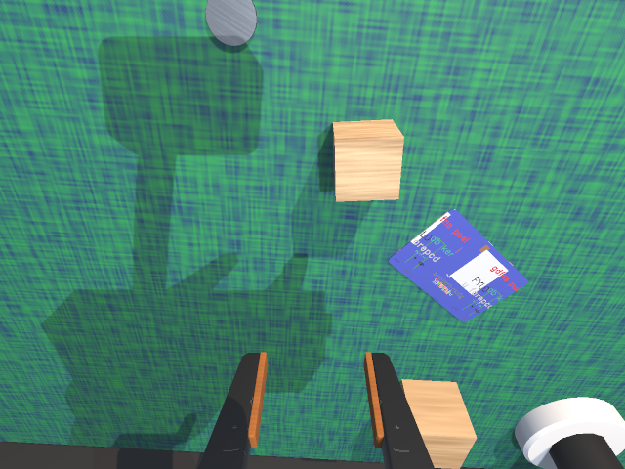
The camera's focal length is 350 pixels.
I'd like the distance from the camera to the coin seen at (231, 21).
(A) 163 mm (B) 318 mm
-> A
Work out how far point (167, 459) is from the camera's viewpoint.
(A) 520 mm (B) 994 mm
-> A
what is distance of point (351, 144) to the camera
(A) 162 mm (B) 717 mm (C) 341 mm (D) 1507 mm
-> A
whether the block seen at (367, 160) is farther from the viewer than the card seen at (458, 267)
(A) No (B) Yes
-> A
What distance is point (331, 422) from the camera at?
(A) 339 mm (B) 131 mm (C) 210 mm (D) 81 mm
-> A
